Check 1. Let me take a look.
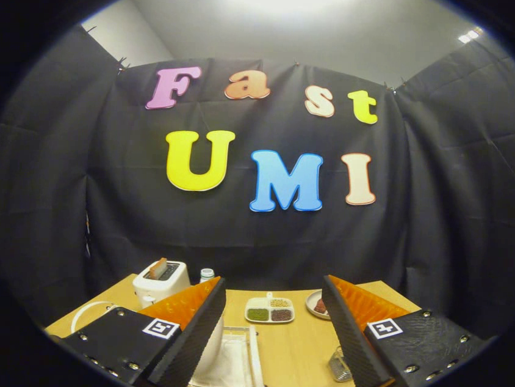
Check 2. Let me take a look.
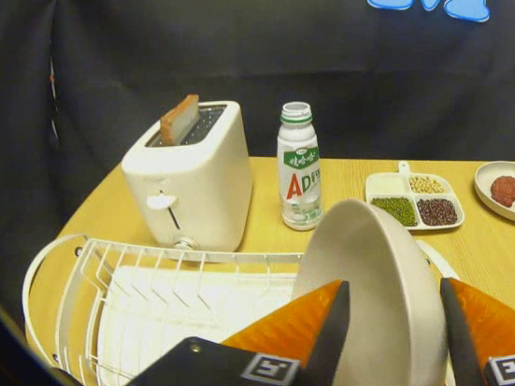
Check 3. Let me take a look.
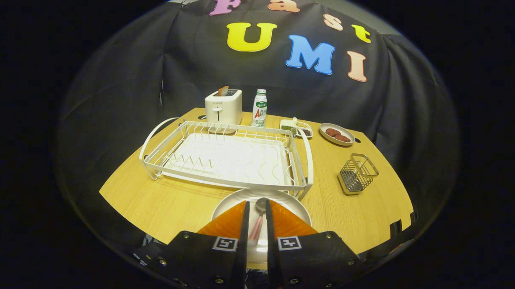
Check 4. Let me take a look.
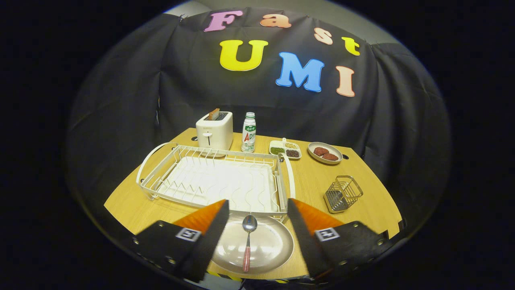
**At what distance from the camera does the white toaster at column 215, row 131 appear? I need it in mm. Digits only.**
452

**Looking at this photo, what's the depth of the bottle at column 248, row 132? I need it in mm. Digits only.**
519

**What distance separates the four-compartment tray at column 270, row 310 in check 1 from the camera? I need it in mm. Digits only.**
513

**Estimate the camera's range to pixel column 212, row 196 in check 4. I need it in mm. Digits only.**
339

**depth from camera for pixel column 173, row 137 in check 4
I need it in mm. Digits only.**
835

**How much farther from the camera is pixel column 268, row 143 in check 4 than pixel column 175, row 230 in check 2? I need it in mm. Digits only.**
340

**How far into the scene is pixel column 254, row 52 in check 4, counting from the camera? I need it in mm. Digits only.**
613

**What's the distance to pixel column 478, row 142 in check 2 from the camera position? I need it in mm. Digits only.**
659

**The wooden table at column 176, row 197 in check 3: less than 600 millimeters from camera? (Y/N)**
Y

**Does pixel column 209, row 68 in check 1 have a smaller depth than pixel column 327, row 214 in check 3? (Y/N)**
N

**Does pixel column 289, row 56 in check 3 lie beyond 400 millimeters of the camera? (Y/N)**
Y

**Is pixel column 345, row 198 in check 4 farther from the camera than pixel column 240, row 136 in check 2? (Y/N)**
N

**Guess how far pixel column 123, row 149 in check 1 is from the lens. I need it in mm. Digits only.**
776

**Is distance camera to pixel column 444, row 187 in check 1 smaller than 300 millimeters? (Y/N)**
N

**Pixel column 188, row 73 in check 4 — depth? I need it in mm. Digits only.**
625

